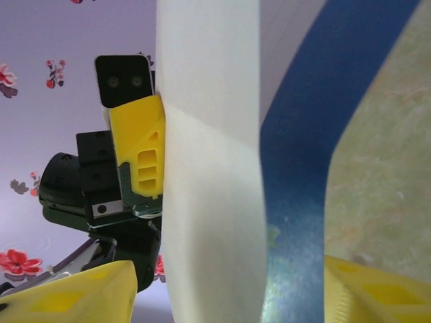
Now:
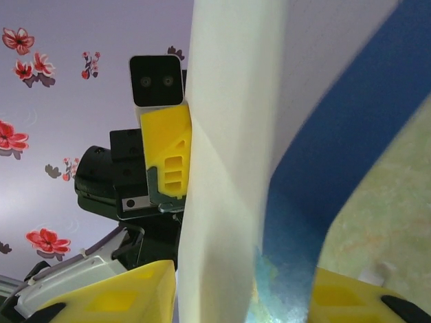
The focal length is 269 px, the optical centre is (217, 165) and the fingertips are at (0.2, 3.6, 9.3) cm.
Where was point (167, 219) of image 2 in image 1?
[141, 228]
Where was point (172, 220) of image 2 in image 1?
[147, 228]
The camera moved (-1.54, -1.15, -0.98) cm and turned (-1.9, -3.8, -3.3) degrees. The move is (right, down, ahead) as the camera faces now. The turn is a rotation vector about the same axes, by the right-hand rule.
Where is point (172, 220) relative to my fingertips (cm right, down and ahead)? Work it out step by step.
Match in image 1: (147, 228)
Lens distortion: small
Corrected for the turn = (147, 228) rotated by (1.9, 3.8, 3.3) degrees = (163, 214)
Parallax in x = 163 - 172 = -9 px, too small to triangulate
Estimated depth: about 29.0 cm
Right of the camera = (x - centre x) * depth / focal length = (172 - 217) * 29.0 / 269 = -4.9 cm
Down from the camera = (y - centre y) * depth / focal length = (220 - 165) * 29.0 / 269 = 5.9 cm
Offset = (right, down, depth) - fingertips = (-4.9, 5.9, 29.0) - (0.2, 3.6, 9.3) = (-5.1, 2.3, 19.7) cm
Is that point where the fingertips would close? no
